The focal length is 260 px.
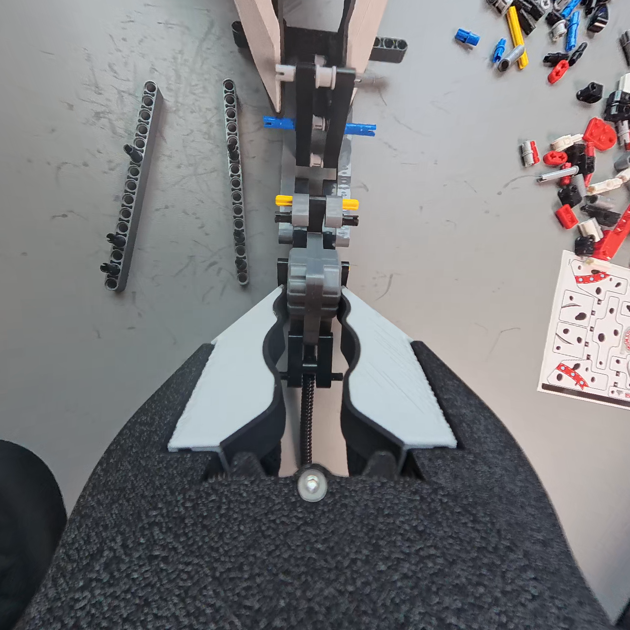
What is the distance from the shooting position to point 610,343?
0.204 metres

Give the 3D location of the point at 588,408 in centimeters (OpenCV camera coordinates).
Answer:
(21.0, 7.1, 20.2)

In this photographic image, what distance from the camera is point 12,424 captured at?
148 millimetres

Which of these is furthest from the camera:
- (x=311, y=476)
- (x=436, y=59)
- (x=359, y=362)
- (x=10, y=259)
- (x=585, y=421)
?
(x=585, y=421)

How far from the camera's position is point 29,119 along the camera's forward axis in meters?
0.147

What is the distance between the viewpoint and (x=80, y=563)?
45 mm

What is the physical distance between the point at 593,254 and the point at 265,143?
0.818ft

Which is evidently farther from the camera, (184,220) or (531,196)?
(531,196)

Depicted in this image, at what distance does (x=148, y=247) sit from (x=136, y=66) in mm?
105

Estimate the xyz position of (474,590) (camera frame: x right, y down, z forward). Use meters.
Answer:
(0.024, 0.041, 0.040)

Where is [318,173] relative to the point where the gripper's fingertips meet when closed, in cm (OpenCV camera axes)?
(0.2, -6.9, 0.4)

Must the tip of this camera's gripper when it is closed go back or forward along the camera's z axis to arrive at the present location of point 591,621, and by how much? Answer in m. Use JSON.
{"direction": "back", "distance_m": 0.113}

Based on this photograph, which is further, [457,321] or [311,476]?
[457,321]

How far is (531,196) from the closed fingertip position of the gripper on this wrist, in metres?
0.178

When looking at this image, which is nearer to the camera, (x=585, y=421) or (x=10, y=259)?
(x=10, y=259)

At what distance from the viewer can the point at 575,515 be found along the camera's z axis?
0.203 metres

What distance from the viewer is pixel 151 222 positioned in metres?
0.157

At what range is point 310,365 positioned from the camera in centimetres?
13.9

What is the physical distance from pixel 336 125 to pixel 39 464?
240 millimetres

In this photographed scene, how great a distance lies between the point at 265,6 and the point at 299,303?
117 mm

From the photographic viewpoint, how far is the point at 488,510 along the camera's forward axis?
0.052 meters

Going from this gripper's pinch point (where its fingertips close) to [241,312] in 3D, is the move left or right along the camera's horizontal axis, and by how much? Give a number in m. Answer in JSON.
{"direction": "left", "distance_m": 0.046}

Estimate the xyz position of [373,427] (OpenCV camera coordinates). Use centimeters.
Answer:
(1.5, 2.8, 6.7)

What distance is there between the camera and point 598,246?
0.641ft

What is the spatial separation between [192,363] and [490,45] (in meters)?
0.280

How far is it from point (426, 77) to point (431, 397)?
21.6cm

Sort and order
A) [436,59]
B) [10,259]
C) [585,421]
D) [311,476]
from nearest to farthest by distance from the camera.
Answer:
[311,476] < [10,259] < [436,59] < [585,421]
